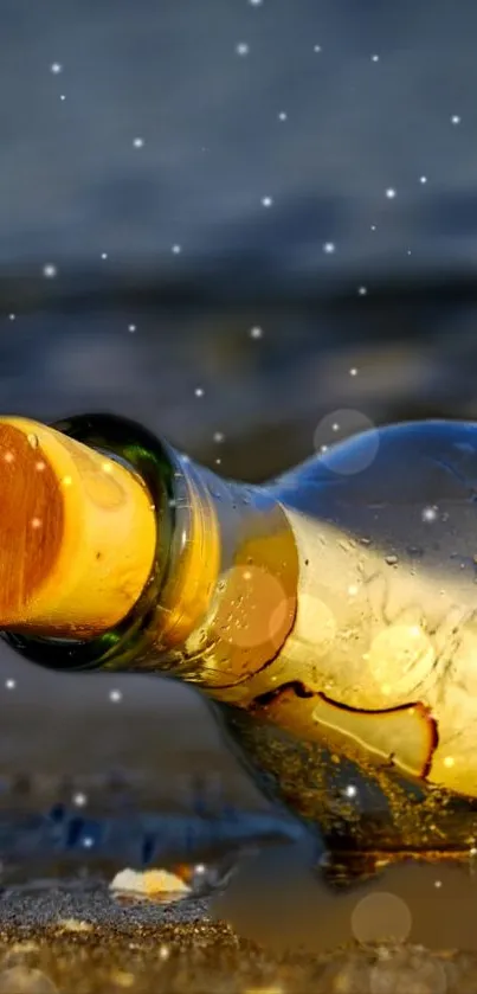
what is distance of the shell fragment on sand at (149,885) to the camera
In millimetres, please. 286mm
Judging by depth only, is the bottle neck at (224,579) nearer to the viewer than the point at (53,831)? Yep
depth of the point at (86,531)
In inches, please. 7.5in
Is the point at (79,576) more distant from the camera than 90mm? Yep
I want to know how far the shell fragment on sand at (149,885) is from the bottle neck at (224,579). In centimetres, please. 9.6cm
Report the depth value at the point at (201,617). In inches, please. 8.2in
